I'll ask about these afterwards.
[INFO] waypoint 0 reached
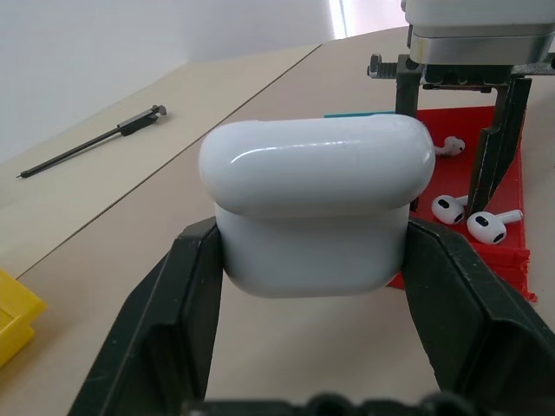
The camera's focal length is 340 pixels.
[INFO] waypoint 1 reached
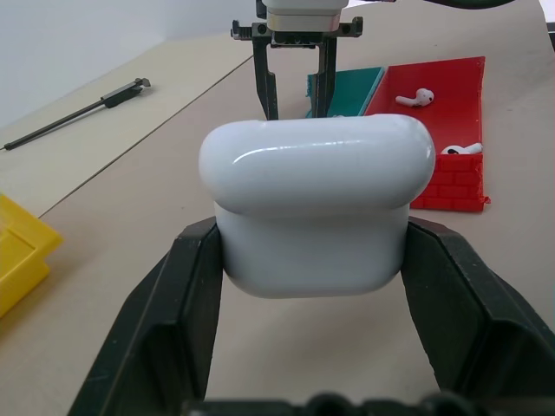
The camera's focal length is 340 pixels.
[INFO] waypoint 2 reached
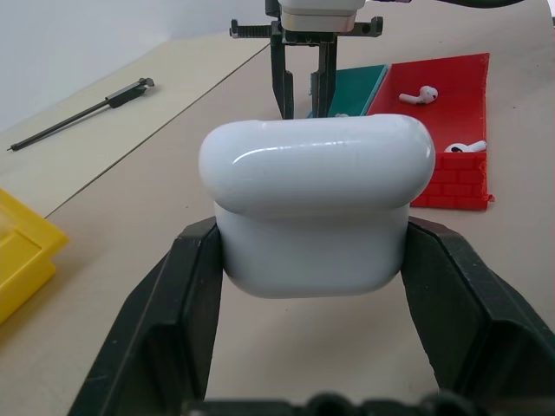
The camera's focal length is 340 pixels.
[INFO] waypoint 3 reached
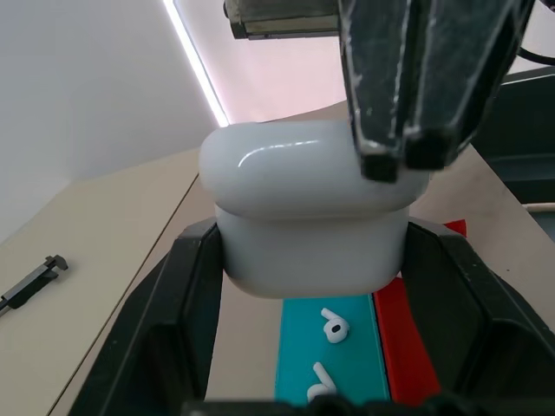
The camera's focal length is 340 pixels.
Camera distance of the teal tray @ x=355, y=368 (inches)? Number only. 7.9
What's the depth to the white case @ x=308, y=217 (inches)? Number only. 3.0
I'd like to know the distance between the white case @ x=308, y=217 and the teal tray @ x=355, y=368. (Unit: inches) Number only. 6.3
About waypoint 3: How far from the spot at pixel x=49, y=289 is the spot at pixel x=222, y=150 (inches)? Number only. 17.6
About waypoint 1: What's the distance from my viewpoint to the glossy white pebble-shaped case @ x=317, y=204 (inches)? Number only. 2.8
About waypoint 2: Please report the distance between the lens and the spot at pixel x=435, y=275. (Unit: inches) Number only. 3.0
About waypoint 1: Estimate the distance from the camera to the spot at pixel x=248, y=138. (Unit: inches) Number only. 2.8
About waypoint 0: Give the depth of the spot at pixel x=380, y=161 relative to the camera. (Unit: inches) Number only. 2.7
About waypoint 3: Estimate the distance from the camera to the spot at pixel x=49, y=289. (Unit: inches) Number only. 16.4
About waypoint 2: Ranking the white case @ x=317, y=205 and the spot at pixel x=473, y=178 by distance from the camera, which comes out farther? spot at pixel x=473, y=178
